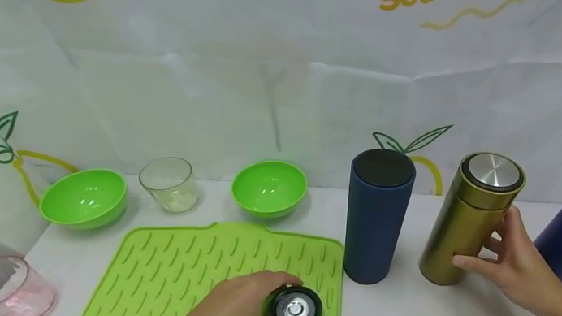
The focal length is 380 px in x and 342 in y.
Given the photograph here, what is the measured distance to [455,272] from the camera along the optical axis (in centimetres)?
45.4

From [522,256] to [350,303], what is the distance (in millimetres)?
219

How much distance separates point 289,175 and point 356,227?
188 mm

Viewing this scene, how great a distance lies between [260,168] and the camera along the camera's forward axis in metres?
0.593

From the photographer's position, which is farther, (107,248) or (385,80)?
(107,248)

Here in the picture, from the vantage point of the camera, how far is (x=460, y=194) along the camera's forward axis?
360 millimetres

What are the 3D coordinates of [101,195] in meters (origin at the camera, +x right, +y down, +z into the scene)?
(-0.263, 0.064, 0.611)

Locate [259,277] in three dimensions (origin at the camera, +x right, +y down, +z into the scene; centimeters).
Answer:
(-2.4, 15.0, 42.6)

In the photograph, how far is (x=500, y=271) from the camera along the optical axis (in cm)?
37.5

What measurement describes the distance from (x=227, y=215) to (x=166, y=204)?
0.307 ft

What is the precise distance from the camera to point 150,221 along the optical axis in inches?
24.08

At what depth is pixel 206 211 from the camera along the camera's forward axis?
613 mm

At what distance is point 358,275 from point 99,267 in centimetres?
35.4

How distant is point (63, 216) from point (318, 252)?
0.369m

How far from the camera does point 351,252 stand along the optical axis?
0.465 m

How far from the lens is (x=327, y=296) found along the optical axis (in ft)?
1.572

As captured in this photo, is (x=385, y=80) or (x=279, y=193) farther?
(x=279, y=193)

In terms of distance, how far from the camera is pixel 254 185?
1.962 feet

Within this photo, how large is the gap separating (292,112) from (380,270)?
0.267m

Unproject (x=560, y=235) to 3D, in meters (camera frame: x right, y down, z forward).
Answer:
(0.313, 0.095, 0.377)
